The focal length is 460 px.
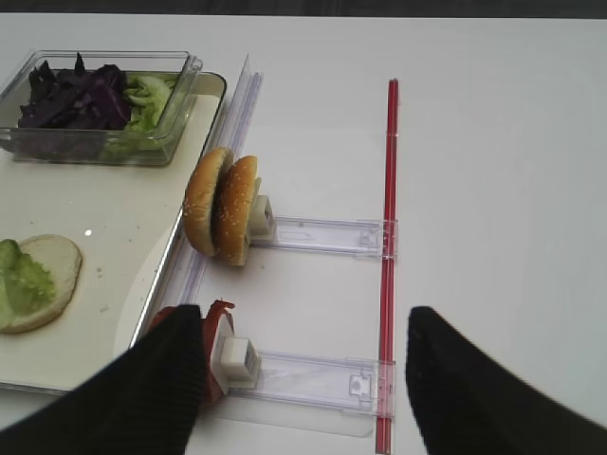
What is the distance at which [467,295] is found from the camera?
371mm

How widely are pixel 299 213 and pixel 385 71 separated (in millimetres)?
233

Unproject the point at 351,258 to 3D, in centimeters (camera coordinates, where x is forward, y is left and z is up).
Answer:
(39.9, -3.9, -3.9)

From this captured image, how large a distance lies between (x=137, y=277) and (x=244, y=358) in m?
0.144

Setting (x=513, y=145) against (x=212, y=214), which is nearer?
(x=212, y=214)

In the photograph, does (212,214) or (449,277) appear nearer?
(212,214)

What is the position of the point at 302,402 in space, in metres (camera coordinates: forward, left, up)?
(0.328, 0.003, -0.134)

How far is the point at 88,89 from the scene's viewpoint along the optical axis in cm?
51.2

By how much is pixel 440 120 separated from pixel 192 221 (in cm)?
29.5

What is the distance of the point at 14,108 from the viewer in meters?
0.513

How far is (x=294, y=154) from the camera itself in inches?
18.87

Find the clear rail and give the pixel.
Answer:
(313, 380)

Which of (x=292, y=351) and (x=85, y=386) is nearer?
(x=85, y=386)

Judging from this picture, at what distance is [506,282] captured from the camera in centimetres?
37.6

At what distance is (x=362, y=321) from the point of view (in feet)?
1.190

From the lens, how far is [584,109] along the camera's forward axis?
0.493 meters

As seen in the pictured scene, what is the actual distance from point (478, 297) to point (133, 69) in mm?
446

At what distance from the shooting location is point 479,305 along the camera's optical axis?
1.198 feet
